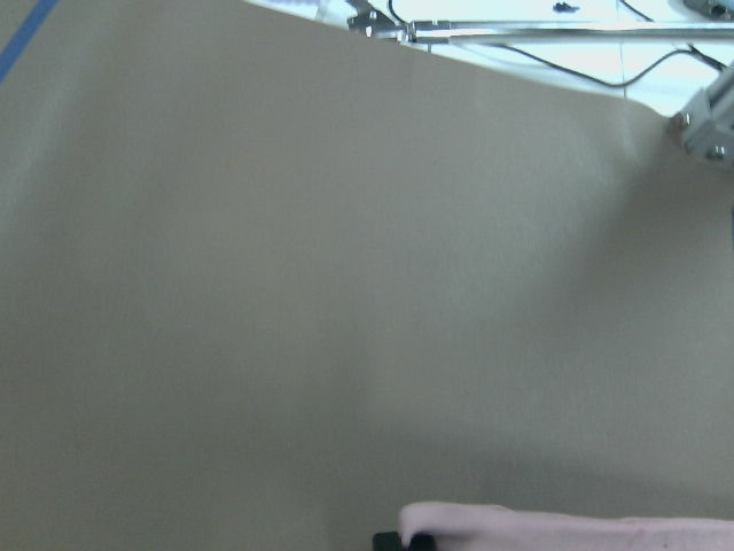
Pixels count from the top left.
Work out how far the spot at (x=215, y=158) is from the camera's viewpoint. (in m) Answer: 0.260
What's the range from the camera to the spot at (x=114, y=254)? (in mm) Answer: 230
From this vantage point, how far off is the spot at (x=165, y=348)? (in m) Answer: 0.216
